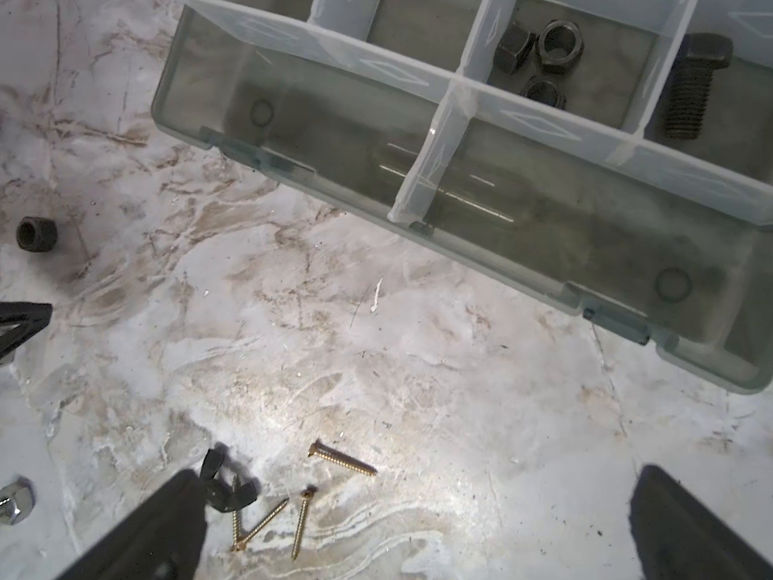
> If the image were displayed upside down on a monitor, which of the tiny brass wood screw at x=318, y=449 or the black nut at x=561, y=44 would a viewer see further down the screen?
the black nut
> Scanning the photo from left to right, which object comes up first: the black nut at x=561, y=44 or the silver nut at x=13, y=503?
the silver nut
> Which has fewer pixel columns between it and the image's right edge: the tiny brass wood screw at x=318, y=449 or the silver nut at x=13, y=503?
the tiny brass wood screw
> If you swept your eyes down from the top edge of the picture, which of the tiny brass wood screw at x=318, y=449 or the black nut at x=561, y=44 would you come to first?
the black nut
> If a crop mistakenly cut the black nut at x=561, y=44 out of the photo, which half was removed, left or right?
right
